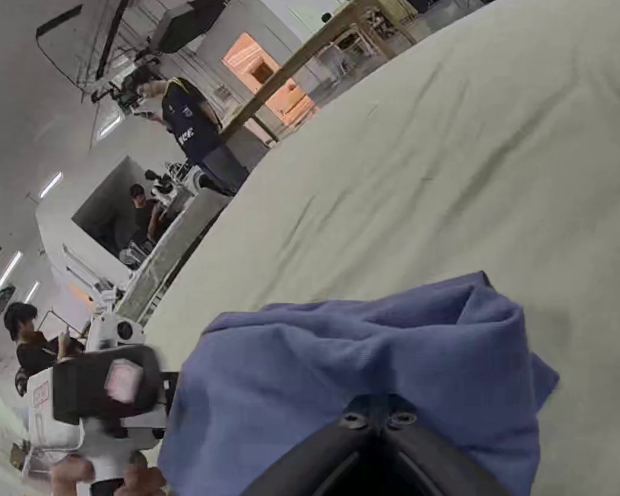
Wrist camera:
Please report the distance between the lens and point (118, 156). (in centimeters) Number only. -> 658.3
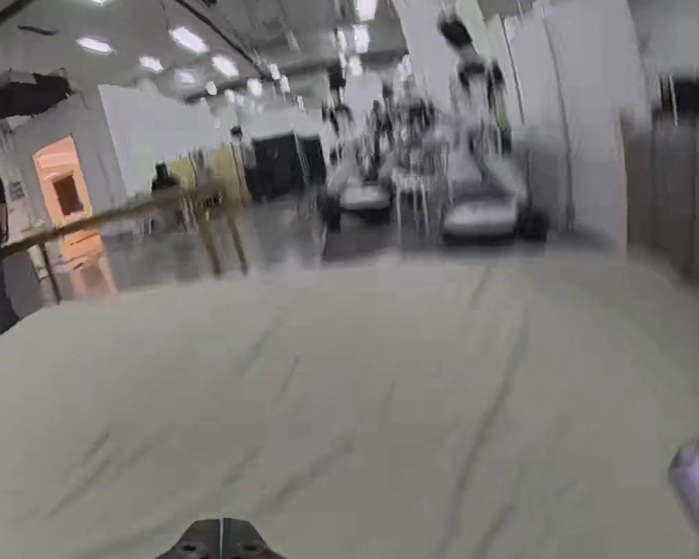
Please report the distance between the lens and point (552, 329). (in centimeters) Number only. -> 63.3
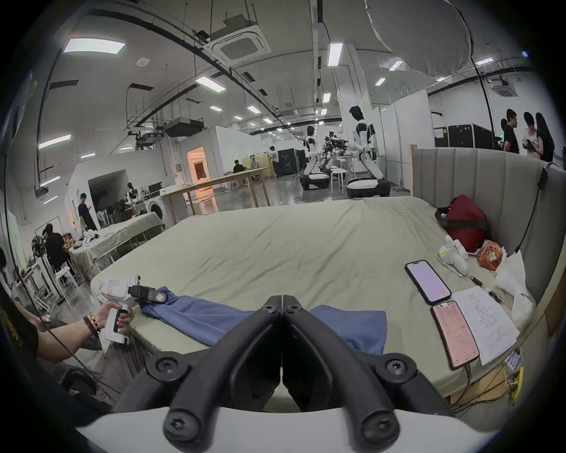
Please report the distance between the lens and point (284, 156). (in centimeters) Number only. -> 767.4
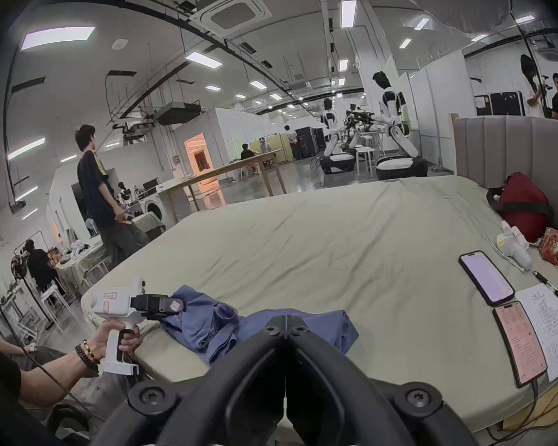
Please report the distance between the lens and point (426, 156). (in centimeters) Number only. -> 285.9
